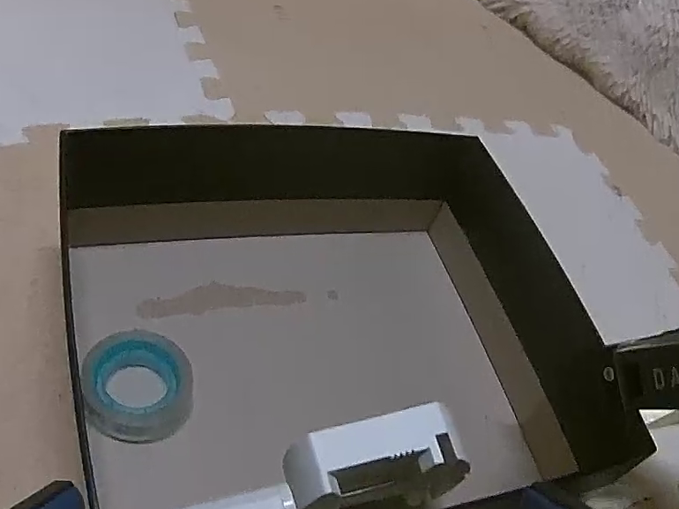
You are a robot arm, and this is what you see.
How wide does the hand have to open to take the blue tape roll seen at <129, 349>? 44 mm
